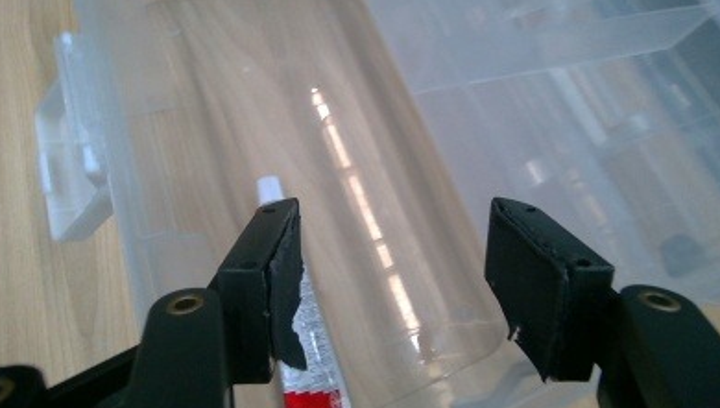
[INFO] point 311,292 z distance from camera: 23.2 cm
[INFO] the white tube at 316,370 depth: 21.5 cm
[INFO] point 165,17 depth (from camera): 28.3 cm
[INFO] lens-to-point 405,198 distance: 27.1 cm
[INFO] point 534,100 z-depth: 33.1 cm
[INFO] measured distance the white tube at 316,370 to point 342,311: 3.6 cm
